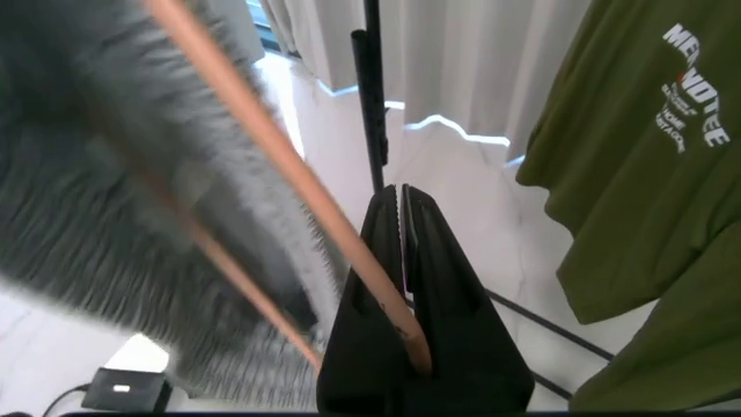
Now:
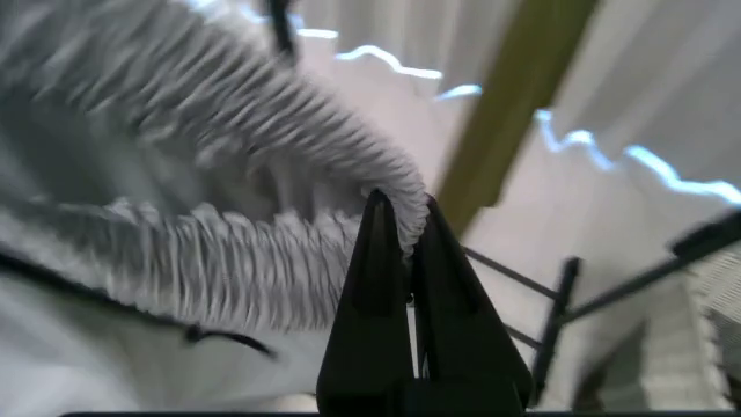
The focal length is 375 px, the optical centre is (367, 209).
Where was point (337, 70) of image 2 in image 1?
[407, 137]
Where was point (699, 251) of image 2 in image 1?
out of view
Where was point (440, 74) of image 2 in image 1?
[507, 140]
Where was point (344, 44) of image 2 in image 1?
[414, 115]
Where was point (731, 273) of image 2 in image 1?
out of view
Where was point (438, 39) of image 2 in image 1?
[506, 110]
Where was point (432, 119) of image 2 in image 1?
[501, 185]
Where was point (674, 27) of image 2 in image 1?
out of view
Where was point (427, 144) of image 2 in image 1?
[498, 210]
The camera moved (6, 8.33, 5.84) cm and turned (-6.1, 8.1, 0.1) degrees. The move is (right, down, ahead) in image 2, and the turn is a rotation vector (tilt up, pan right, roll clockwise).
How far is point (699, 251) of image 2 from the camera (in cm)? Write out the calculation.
In image 1: out of view, so can't triangulate
Estimated depth ≈ 52.1 cm
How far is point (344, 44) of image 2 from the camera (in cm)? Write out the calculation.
In image 1: (414, 115)
Lens distortion: small
Without the rotation = (414, 115) rotated by (6.1, -8.1, -0.1) degrees = (361, 72)
Disparity in y = 72 - 44 = 28 px
Pixels from centre = 72 - 209 = -137 px
Depth = (focal length * move down - pixels from centre * move ahead) / disparity = (375 * 8.33 - (-137) * 5.84) / 28 = (3123.75 - (-800.08)) / 28 = 3923.83 / 28 = 140.1 cm
